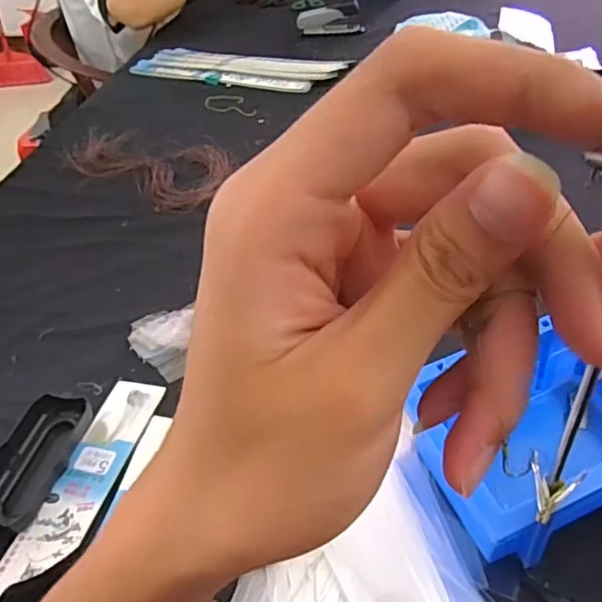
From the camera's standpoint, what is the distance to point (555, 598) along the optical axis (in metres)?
0.359

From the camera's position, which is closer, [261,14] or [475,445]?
[475,445]

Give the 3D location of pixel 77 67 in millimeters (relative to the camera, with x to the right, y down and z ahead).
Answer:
(-553, -581, 1474)

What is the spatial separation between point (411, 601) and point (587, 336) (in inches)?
11.53

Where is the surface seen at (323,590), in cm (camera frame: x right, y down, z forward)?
(1.5, 18.6, 37.5)

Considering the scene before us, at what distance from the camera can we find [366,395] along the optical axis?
122 mm

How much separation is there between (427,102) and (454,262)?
0.033 metres

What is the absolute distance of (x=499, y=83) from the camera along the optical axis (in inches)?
4.18

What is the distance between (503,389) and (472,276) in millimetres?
30

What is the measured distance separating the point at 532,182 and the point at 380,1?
1449 millimetres

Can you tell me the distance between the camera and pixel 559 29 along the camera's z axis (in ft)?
3.577

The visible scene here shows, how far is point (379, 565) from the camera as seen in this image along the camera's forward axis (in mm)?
370

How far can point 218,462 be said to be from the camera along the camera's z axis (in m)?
0.133

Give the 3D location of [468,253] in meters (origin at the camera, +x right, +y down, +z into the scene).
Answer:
(0.035, -0.010, 0.120)

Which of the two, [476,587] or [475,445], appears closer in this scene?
[475,445]

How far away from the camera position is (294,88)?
39.56 inches

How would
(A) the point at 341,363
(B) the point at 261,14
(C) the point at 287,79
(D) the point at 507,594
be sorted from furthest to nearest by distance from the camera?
(B) the point at 261,14, (C) the point at 287,79, (D) the point at 507,594, (A) the point at 341,363

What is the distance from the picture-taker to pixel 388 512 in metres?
0.381

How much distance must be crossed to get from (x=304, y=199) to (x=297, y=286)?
0.064 feet

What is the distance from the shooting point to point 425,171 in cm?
13.4

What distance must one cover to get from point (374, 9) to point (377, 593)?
1306 mm

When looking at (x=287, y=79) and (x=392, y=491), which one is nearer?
(x=392, y=491)

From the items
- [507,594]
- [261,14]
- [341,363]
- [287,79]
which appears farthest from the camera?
[261,14]
